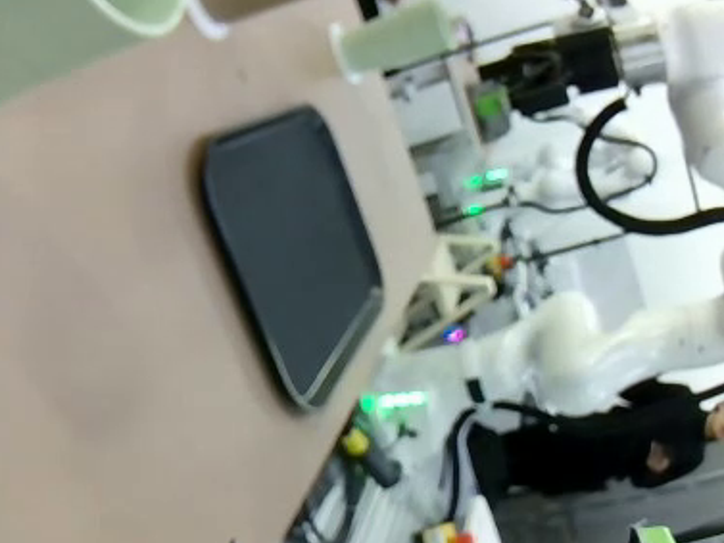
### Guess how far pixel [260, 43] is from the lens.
Roughly 74.3 cm

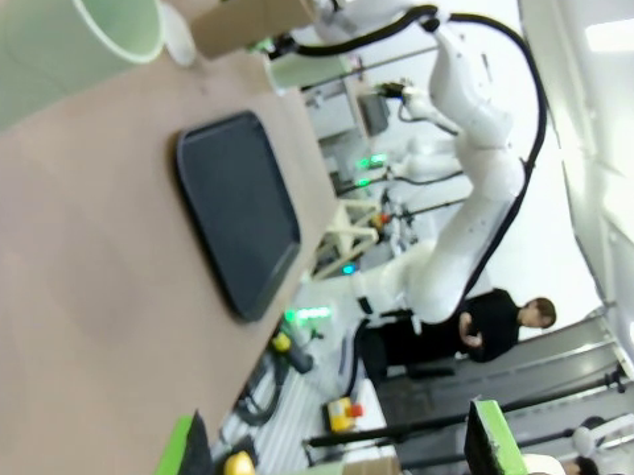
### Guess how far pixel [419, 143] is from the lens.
Roughly 284.0 cm

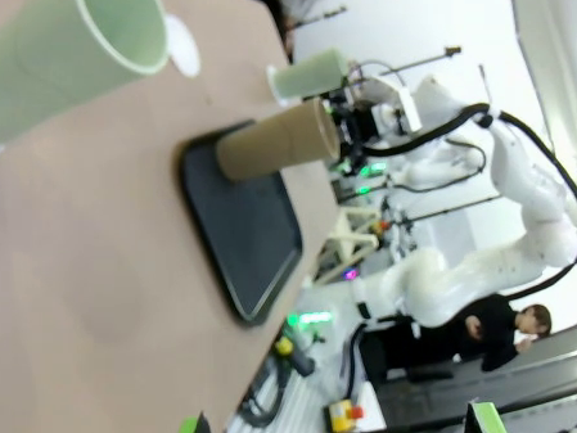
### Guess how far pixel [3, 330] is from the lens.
Roughly 27.4 cm

